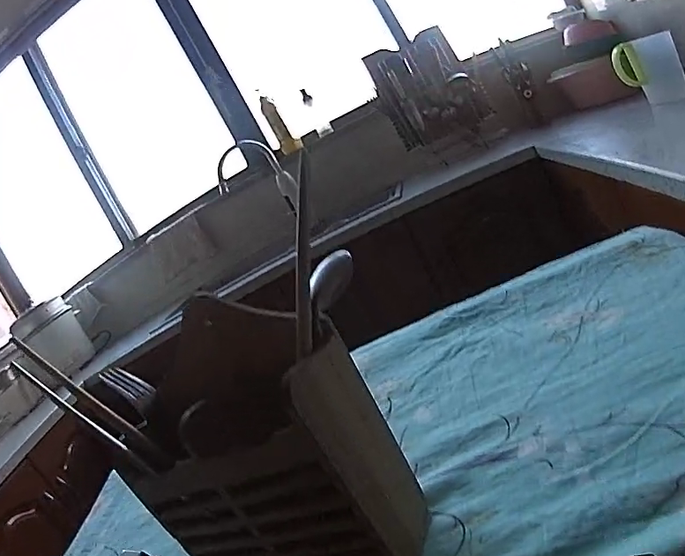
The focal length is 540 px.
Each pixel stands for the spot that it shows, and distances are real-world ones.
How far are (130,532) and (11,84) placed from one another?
2.343 meters

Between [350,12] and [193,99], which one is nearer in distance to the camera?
[350,12]

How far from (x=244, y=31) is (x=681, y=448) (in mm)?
2061

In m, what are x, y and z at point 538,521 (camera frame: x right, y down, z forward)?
(0.106, 0.128, 0.258)

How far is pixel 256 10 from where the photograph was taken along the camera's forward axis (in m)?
1.898

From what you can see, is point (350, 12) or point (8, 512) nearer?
point (8, 512)

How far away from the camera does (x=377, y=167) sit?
5.805ft

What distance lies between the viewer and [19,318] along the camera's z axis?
1.790 meters

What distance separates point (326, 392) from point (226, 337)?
3.20 inches

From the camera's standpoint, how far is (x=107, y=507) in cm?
59.9

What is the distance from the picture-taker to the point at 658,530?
205 millimetres

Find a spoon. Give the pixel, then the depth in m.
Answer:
(329, 278), 0.286 m

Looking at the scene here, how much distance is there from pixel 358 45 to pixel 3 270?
1840 millimetres

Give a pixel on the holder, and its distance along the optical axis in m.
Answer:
(285,491), 0.260 m

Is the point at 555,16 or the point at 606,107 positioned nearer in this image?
the point at 606,107

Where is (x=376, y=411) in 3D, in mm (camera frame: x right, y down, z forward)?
(19, 74, 298)

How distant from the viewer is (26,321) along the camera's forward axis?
1.778 metres

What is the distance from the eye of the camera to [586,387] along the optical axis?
1.147ft

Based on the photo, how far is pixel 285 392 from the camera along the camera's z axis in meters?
0.241
